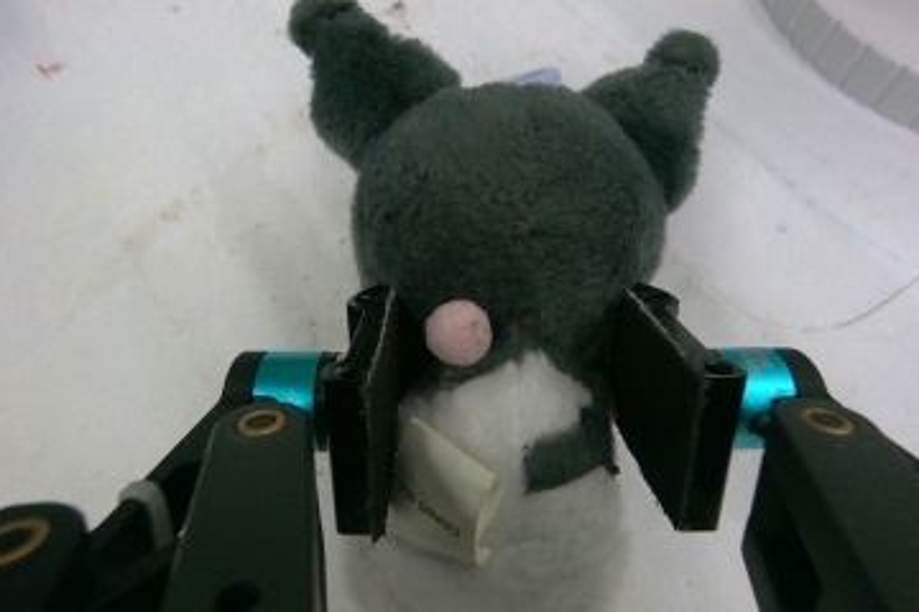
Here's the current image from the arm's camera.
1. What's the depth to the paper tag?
about 8.3 cm
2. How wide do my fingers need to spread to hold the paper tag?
about 1.7 cm
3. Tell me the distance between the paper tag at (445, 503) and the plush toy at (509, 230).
about 4.3 cm
